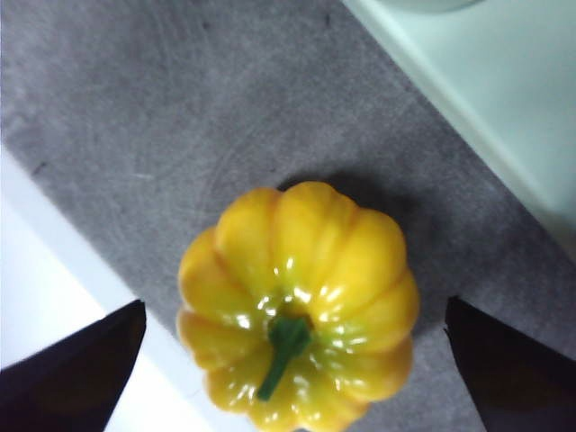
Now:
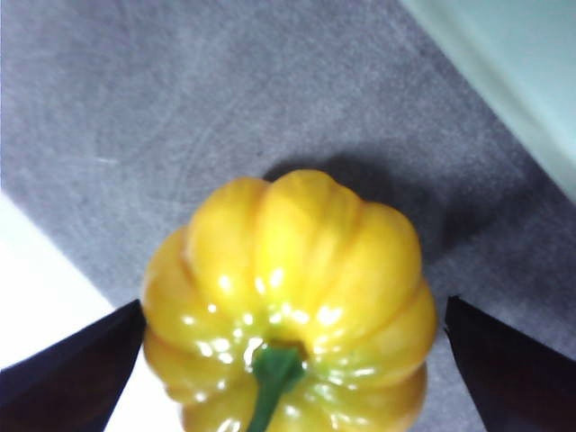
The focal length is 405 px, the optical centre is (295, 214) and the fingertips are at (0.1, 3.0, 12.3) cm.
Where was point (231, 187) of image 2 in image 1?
[252, 194]
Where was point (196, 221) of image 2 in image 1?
[225, 220]
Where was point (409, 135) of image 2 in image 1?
[398, 155]
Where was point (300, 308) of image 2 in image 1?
[307, 287]
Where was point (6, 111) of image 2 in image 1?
[60, 134]
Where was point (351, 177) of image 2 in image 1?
[351, 190]
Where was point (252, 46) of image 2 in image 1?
[269, 83]
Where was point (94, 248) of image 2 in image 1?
[128, 251]
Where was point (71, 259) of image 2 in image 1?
[108, 261]
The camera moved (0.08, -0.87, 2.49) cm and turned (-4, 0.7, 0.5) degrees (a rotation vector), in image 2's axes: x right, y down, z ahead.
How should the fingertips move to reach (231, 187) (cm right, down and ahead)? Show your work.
Match in image 1: (252, 194)
Lens distortion: small
Without the rotation = (252, 194) rotated by (4, -0.7, -0.5) degrees = (246, 166)
Disparity in y = 166 - 187 = -21 px
Pixels from centre = 166 - 214 = -48 px
Depth = (focal length · move down - pixels from centre · move ahead) / disparity = (405 · (-0.87) - (-48) · 2.49) / (-21) = (-352.35 - (-119.52)) / (-21) = -232.83 / (-21) = 11.1 cm
Right of the camera = (x - centre x) · depth / focal length = (231 - 295) · 11.1 / 405 = -1.8 cm
Down from the camera = (y - centre y) · depth / focal length = (187 - 214) · 11.1 / 405 = -0.7 cm
Offset = (right, down, depth) - fingertips = (-1.8, -0.7, 11.1) - (0.1, 3.0, 12.3) = (-1.9, -3.7, -1.2) cm
Is that point where the fingertips would close? no
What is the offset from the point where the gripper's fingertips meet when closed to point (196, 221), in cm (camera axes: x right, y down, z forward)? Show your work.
Match in image 1: (225, 220)
Lens distortion: small
Without the rotation = (225, 220) rotated by (4, -0.7, -0.5) degrees = (220, 192)
Disparity in y = 192 - 221 = -29 px
Pixels from centre = 192 - 214 = -22 px
Depth = (focal length · move down - pixels from centre · move ahead) / disparity = (405 · (-0.87) - (-22) · 2.49) / (-29) = (-352.35 - (-54.78)) / (-29) = -297.57 / (-29) = 10.3 cm
Right of the camera = (x - centre x) · depth / focal length = (196 - 295) · 10.3 / 405 = -2.5 cm
Down from the camera = (y - centre y) · depth / focal length = (221 - 214) · 10.3 / 405 = 0.2 cm
Offset = (right, down, depth) - fingertips = (-2.5, 0.2, 10.3) - (0.1, 3.0, 12.3) = (-2.6, -2.8, -2.0) cm
Is that point where the fingertips would close? no
